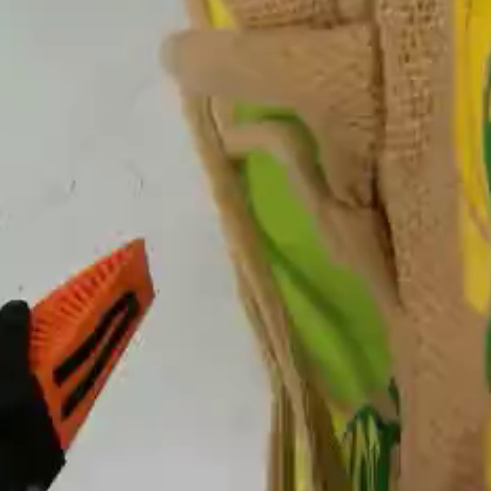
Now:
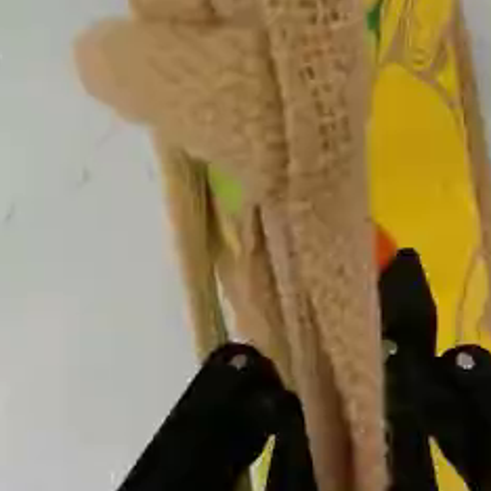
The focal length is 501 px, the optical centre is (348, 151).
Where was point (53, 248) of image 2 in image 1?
[40, 258]
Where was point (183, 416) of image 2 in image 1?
on the gripper
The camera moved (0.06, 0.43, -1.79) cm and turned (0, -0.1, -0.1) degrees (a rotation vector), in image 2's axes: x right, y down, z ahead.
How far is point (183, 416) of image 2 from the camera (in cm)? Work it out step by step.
Match in image 1: it moves with the camera, so can't triangulate
Depth by eye ≈ 11.1 cm
